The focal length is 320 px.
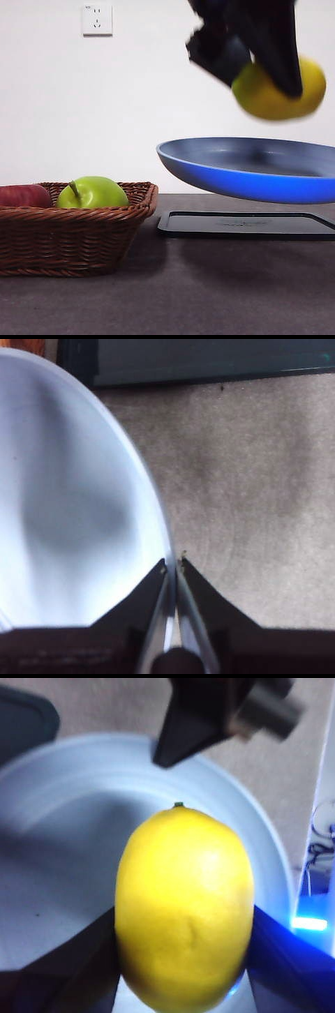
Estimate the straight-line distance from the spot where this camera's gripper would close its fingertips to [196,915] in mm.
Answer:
35

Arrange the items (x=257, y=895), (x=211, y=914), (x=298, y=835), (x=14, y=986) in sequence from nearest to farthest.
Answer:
(x=14, y=986) < (x=211, y=914) < (x=257, y=895) < (x=298, y=835)

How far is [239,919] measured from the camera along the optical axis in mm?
104

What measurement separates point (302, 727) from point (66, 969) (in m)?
0.33

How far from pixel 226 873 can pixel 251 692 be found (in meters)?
0.10

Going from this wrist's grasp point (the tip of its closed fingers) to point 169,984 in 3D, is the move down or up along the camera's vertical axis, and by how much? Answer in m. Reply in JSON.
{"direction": "down", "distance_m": 0.018}

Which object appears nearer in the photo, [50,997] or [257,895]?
[50,997]

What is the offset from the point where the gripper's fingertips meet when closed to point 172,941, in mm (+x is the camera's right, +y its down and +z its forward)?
(-5, 3, -33)

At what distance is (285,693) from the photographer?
158 mm

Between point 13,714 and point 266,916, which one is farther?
point 13,714

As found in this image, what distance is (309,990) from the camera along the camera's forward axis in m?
0.08

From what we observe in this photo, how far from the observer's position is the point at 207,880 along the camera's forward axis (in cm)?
9.9

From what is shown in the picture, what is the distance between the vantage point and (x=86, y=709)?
32.3 cm

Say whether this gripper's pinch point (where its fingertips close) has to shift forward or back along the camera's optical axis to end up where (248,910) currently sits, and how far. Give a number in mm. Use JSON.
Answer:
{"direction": "back", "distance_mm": 25}

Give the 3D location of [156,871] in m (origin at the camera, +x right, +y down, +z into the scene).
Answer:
(-0.003, 0.008, 0.101)

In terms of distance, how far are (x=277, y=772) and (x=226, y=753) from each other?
0.06m

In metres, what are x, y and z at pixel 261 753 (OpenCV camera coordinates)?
(0.097, -0.094, 0.322)

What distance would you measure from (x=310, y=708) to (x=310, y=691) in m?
0.02

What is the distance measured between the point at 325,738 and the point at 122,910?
311mm

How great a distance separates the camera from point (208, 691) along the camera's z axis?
0.591ft

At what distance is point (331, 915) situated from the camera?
0.959ft

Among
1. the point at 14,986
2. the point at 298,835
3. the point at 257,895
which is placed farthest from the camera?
the point at 298,835

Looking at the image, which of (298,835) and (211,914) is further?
(298,835)

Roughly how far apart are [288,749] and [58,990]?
1.037 feet

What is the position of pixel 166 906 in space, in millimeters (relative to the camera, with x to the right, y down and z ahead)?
(0, 19, 98)

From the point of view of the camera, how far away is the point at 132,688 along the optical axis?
0.33 metres

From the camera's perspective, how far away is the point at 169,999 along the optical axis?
10.6 centimetres
